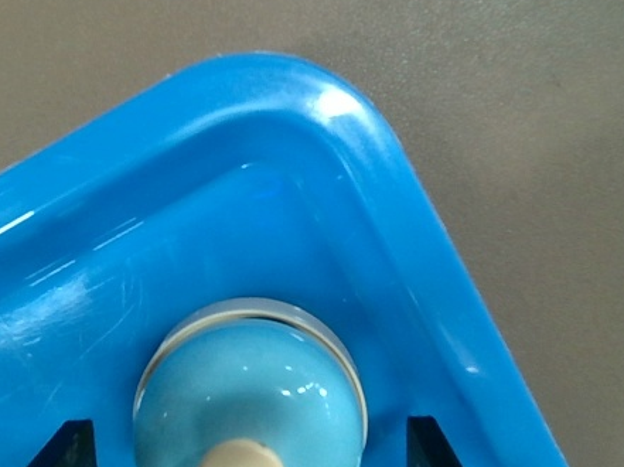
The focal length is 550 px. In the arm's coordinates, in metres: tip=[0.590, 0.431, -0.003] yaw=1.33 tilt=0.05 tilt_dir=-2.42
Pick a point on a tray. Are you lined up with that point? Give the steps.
Tray: at (10, 316)
Spot straight below the gripper: (250, 429)
Offset right in the picture ≈ -0.069 m
Offset up in the picture ≈ 0.037 m
Picture right, in the arm's axes = (cos(yaw), sin(yaw)) = (cos(1.33), sin(1.33)) = (0.238, 0.971)
Picture up, in the arm's axes = (-sin(yaw), cos(yaw)) = (-0.971, 0.238)
Move = offset right × picture right + offset up × picture up = -0.069 × (0.238, 0.971) + 0.037 × (-0.971, 0.238) = (-0.052, -0.058) m
New position = tip + move = (0.590, 0.431) + (-0.052, -0.058) = (0.538, 0.373) m
Distance to move = √((-0.052)² + (-0.058)²) = 0.078 m
Lined up (within 0.02 m)? 0.078 ≥ 0.02, so no
